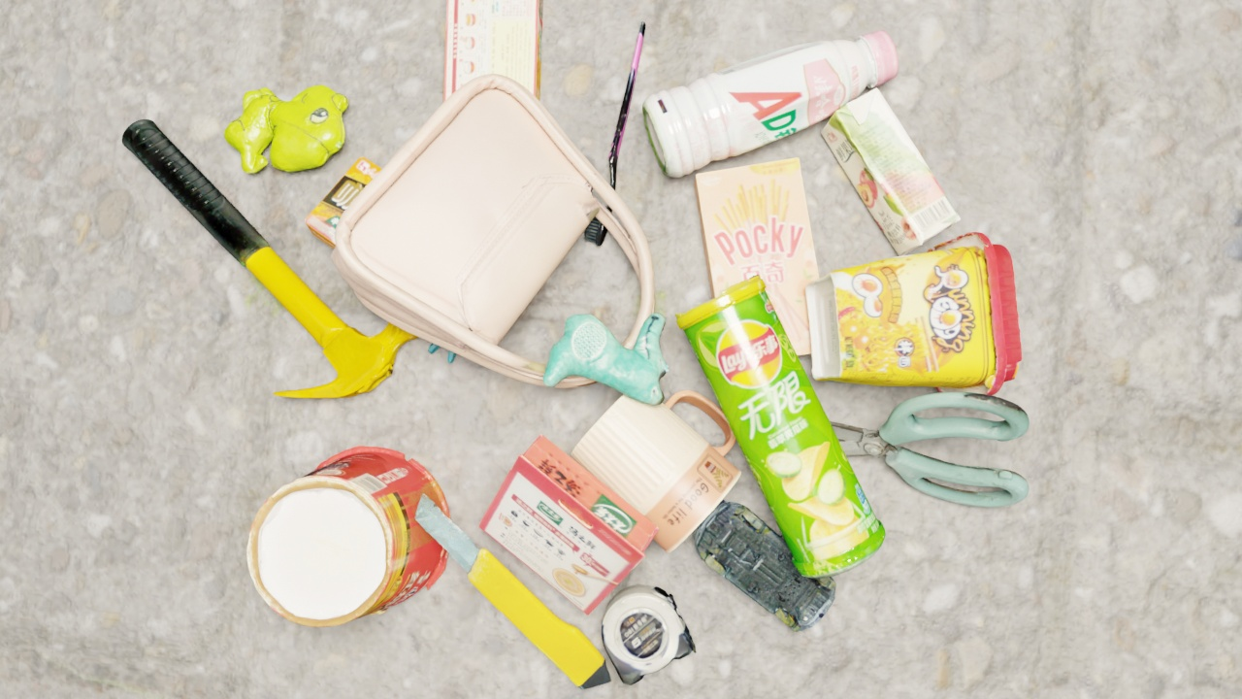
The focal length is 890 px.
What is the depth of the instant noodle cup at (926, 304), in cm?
65.2
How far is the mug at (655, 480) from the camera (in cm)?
68.9
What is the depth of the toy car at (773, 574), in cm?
69.6
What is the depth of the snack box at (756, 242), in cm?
71.1
